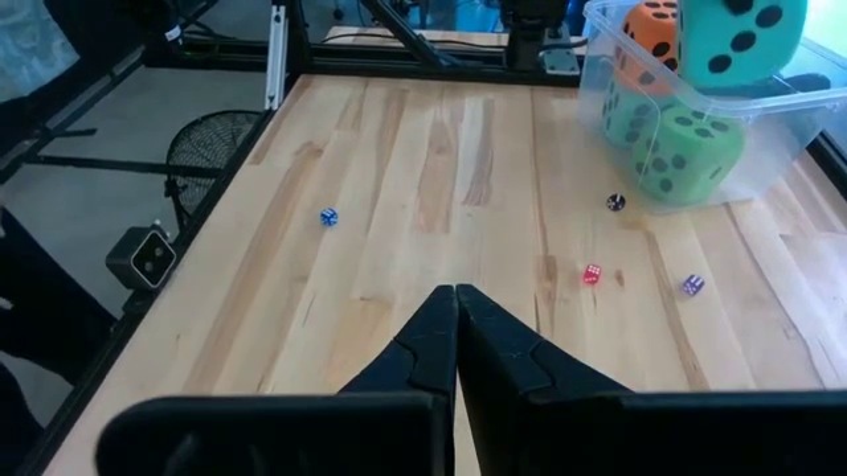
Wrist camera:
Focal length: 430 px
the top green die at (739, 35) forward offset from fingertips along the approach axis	11.5 inches
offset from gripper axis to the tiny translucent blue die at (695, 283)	9.7 inches right, then 5.1 inches down
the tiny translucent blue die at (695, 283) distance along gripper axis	10.4 inches
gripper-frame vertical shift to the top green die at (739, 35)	3.4 inches up
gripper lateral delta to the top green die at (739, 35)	9.9 inches right
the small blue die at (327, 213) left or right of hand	left
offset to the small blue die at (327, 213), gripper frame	4.5 inches left, then 3.6 inches down, then 14.1 inches forward
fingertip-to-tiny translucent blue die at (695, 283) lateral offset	9.7 inches right
